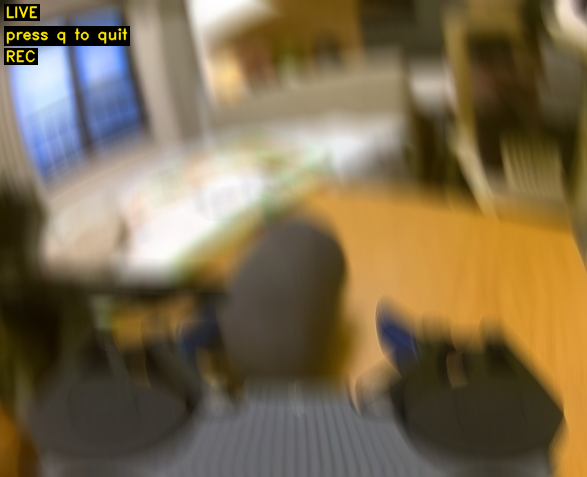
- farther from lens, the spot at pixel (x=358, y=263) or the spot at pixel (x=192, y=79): The spot at pixel (x=192, y=79).
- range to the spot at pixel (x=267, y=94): 1.4m.
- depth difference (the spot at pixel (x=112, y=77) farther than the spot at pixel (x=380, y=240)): 1.4m.
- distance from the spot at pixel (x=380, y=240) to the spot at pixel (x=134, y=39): 2.9m.
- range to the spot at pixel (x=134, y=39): 1.7m.
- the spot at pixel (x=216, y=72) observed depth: 1.7m.
